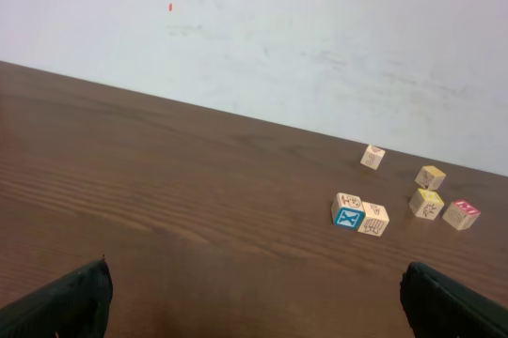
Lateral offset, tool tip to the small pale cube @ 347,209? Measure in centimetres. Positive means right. 11.0
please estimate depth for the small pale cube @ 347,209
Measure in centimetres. 37.3
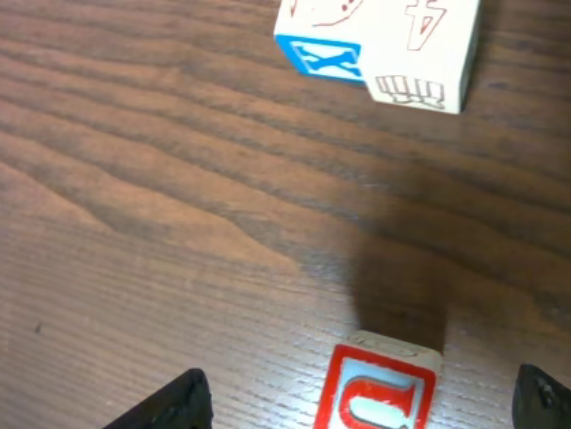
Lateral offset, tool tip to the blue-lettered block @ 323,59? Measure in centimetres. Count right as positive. -1.1
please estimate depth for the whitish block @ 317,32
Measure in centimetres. 13.2
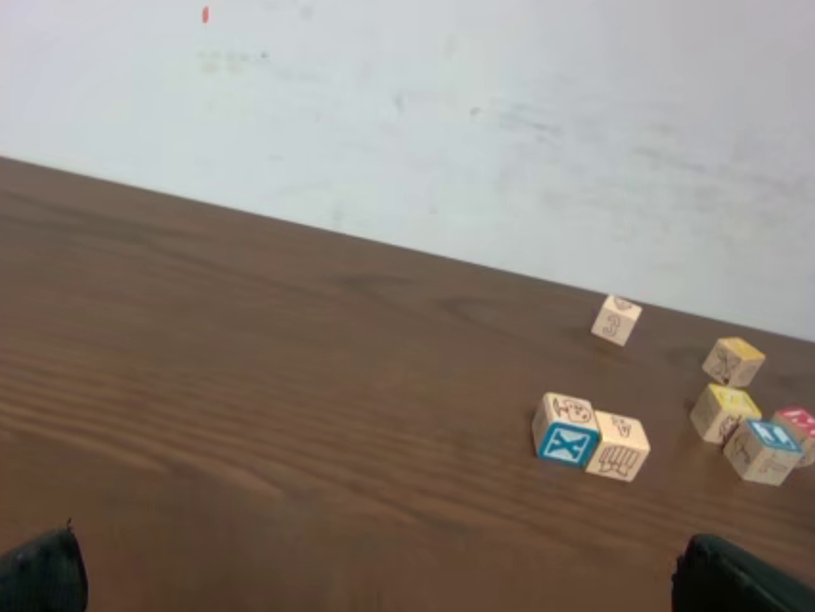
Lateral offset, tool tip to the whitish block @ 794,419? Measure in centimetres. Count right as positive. 29.0
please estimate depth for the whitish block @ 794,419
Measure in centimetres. 43.3
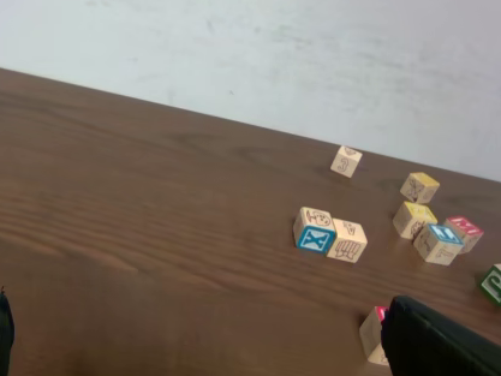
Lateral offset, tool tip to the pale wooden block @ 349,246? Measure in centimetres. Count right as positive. 14.4
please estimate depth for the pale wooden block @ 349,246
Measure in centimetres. 37.3
